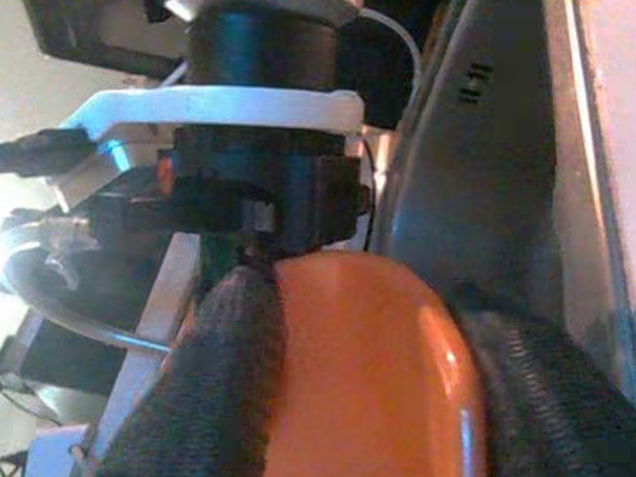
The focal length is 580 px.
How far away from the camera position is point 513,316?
0.263ft

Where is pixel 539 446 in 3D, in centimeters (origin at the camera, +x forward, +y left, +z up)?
(6.2, -2.4, -2.3)

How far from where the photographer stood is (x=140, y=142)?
174mm

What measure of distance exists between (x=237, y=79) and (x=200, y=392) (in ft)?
0.360

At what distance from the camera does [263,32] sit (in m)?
0.157

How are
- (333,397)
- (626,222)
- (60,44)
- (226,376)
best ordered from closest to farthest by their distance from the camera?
(226,376) → (333,397) → (626,222) → (60,44)

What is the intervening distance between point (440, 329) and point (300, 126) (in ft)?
0.276

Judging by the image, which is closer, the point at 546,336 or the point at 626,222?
the point at 546,336

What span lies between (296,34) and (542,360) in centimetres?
11.8

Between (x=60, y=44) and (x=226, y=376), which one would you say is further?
(x=60, y=44)

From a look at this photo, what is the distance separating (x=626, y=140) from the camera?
14.3 cm

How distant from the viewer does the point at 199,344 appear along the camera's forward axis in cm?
7.4

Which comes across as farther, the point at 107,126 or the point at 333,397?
the point at 107,126

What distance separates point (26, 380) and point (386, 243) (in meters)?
0.482

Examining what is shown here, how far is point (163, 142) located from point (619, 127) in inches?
4.95

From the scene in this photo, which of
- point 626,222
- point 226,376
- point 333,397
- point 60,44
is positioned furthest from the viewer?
point 60,44

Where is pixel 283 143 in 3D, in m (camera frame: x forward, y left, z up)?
(0.156, 0.009, 0.025)

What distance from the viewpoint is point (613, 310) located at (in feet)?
0.394

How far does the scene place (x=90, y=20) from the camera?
639mm

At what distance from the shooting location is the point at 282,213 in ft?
0.514

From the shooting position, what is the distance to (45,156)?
0.166m

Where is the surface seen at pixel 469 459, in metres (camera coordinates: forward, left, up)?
(0.069, -0.018, -0.027)
